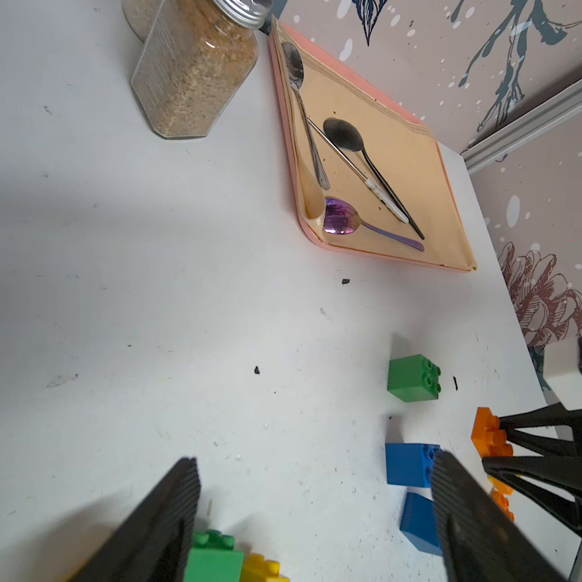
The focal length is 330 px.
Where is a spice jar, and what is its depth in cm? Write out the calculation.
Position in the image: (193, 78)
Edge pixels: (144, 43), (249, 74)
Span in pixels = √((249 - 144)² + (74 - 43)²) = 109 px
Physical span ≈ 6.9 cm
Depth = focal length × physical span / span in pixels = 330 × 6.9 / 109 = 20.9 cm
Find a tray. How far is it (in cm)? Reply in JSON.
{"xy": [418, 165], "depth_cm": 54.1}
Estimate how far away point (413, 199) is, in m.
0.492
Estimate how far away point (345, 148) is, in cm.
40.0
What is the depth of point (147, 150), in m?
0.241
